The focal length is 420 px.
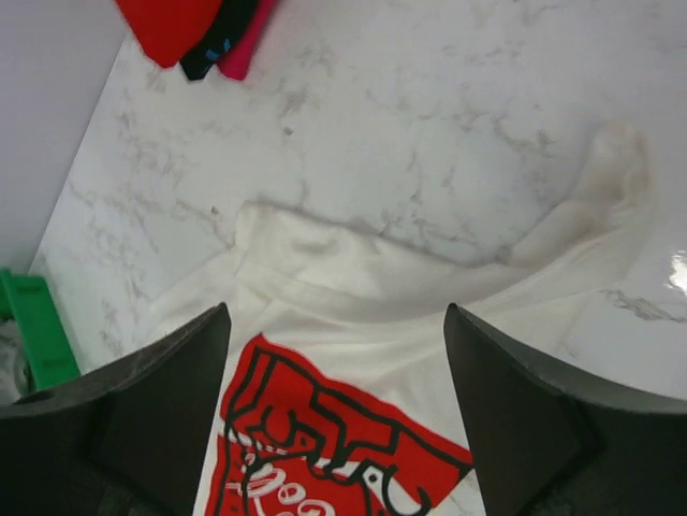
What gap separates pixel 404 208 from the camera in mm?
329

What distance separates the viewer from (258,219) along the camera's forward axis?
0.421 metres

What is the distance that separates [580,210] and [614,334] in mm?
78

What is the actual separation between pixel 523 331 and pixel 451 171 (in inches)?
4.85

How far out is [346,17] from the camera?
36.0 cm

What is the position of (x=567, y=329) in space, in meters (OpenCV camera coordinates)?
(0.143, 0.045, 0.265)

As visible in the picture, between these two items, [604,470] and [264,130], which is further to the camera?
[264,130]

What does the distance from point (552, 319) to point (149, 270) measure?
466mm

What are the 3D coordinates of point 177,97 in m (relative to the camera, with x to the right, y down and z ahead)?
(-0.197, -0.194, 0.501)

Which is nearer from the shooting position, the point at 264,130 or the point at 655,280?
the point at 655,280

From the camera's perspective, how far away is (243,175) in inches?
17.14

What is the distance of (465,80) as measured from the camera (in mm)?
301

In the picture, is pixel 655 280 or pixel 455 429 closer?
pixel 655 280

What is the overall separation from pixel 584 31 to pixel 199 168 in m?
0.384

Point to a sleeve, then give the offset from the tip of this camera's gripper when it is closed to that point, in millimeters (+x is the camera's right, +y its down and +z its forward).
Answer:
(601, 183), offset (160, -67, 105)

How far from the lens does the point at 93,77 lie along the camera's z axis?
59.1cm

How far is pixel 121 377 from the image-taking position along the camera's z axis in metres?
0.085

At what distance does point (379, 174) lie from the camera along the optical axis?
1.122ft
